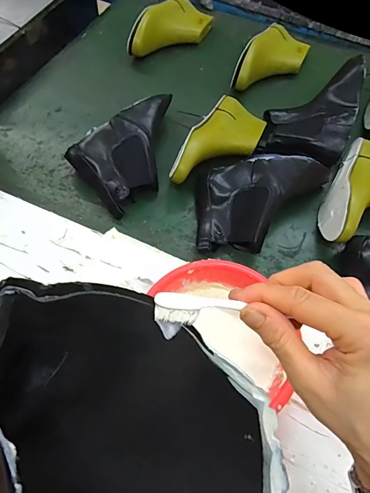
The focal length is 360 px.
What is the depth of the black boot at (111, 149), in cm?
64.1
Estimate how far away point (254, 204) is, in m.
0.550
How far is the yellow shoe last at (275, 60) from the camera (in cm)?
79.2
